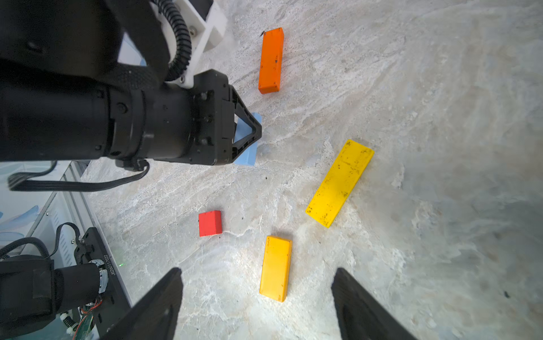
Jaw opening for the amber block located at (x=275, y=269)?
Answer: about 0.031 m
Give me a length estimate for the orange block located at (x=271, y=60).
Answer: about 0.092 m
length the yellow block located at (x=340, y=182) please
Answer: about 0.090 m
